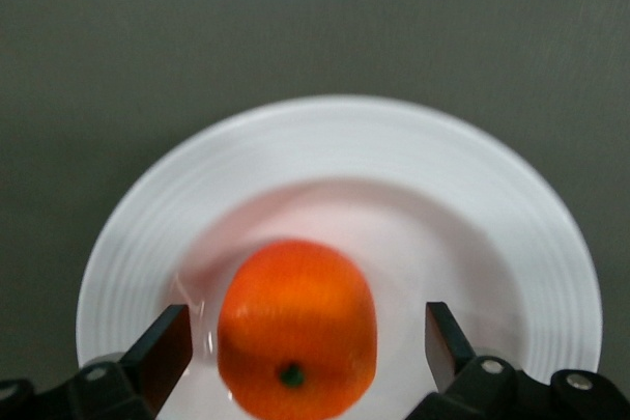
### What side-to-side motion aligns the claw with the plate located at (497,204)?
Right by 0.075 m.

